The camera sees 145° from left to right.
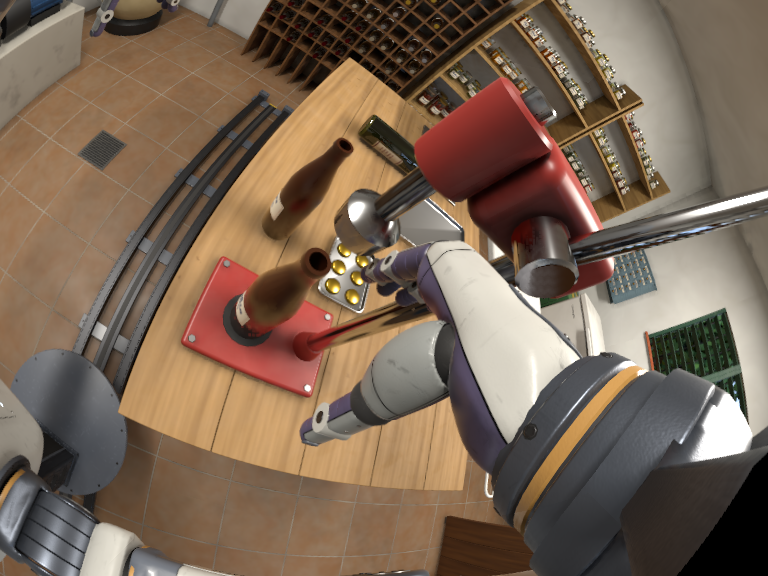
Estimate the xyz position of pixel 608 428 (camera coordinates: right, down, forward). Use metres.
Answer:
(0.045, 0.028, 0.044)

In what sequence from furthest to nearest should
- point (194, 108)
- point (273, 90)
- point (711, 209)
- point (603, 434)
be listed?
point (273, 90) > point (194, 108) > point (711, 209) > point (603, 434)

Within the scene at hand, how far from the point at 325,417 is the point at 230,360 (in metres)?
0.302

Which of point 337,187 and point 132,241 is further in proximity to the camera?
point 132,241

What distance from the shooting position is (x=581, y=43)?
1.164 meters

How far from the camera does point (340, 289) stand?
553 millimetres

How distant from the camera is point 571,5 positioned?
111.0cm

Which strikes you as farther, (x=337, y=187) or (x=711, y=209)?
(x=337, y=187)

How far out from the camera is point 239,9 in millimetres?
1469

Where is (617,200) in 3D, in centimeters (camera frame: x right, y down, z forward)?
(223.9, -83.9, 222.3)

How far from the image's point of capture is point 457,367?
0.085m

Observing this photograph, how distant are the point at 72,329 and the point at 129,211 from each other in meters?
0.569

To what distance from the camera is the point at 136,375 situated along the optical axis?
11.51 inches

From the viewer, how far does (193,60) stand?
1.354 m

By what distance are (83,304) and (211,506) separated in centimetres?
94.6

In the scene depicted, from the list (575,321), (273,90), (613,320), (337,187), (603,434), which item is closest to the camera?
(603,434)

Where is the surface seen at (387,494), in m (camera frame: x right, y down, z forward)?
(0.019, 1.114, 1.376)

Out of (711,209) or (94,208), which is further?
(94,208)

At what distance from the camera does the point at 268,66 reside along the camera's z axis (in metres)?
1.776

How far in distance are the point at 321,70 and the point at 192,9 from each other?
54.28 inches

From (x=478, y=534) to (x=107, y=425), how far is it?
189.0 centimetres

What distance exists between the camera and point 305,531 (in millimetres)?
1041

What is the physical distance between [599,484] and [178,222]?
58.04 inches
